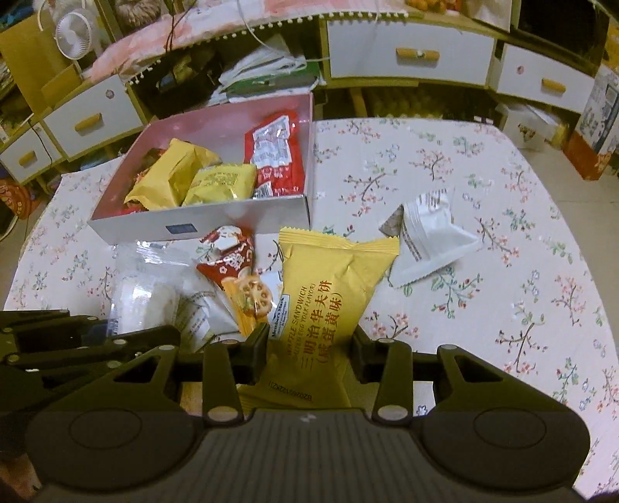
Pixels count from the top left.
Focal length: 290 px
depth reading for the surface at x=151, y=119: 26.7 inches
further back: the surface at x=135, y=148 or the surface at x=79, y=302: The surface at x=135, y=148
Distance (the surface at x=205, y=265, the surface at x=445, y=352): 7.1 inches
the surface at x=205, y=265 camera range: 8.3 inches
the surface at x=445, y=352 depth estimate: 3.2 inches
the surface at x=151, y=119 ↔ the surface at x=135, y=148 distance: 19.4 inches
